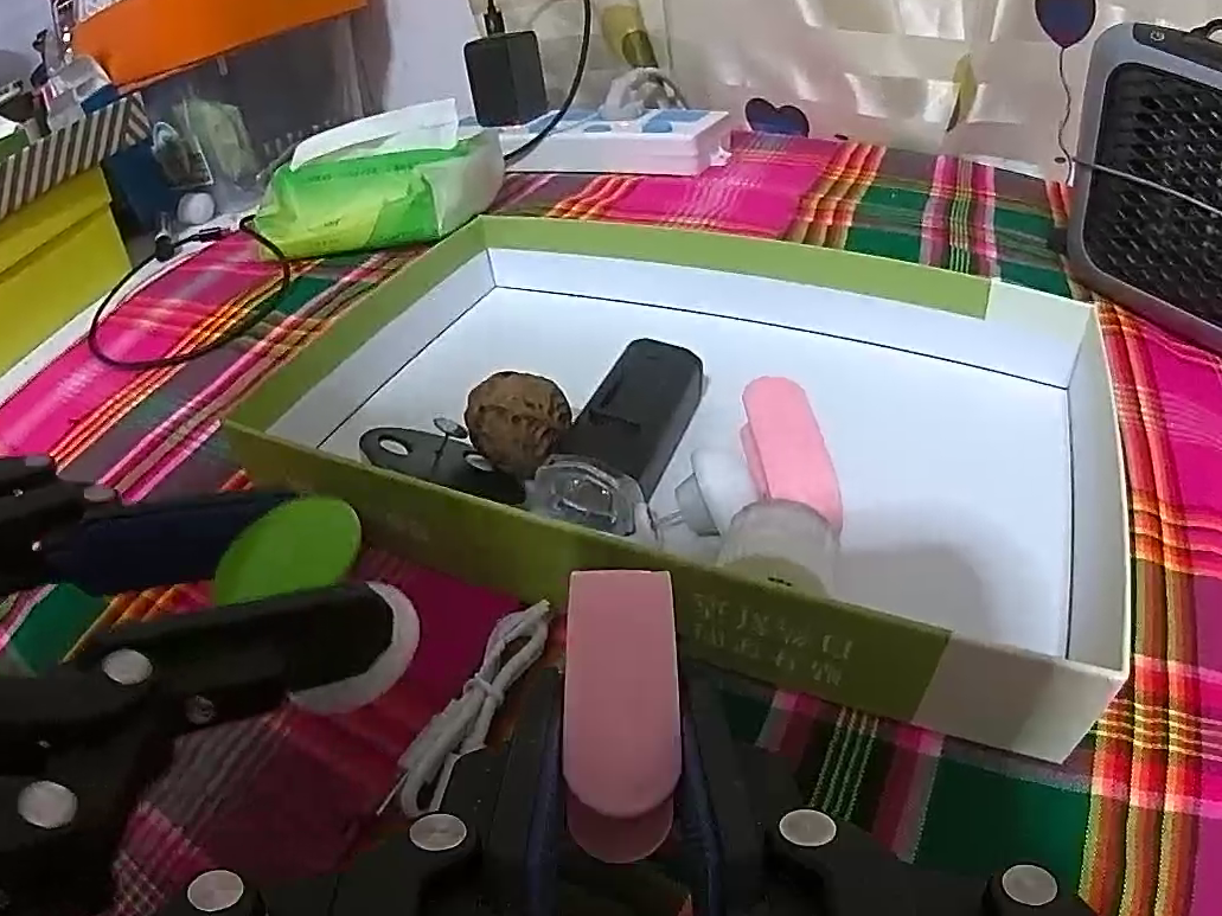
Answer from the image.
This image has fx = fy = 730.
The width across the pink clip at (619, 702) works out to 1.7 centimetres.
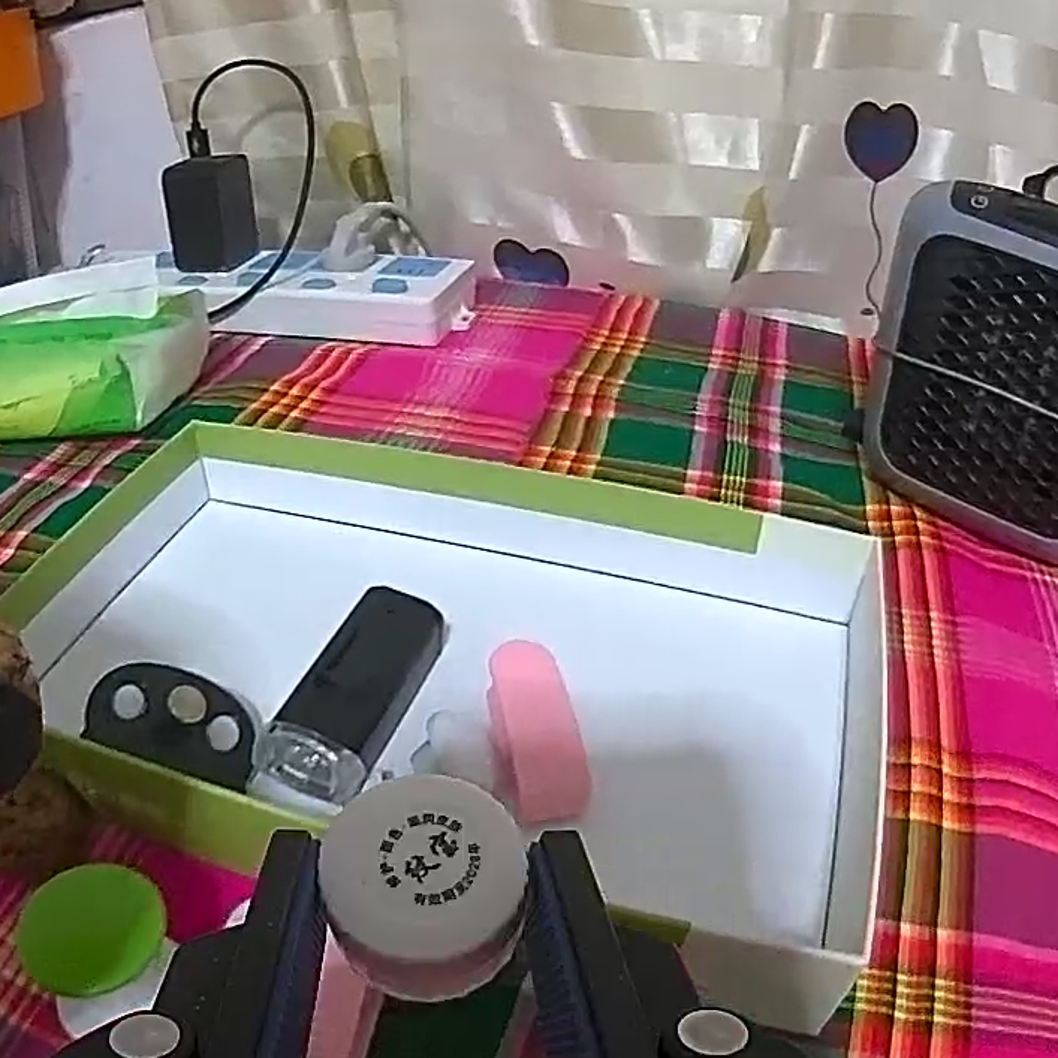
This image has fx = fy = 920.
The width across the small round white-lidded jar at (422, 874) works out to 2.5 centimetres.
